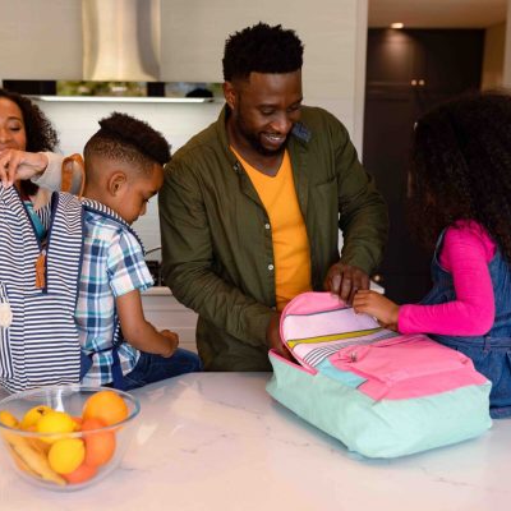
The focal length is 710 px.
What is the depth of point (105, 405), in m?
1.007
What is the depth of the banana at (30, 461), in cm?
94.0
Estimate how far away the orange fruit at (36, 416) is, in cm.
100.6
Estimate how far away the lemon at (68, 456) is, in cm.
93.2
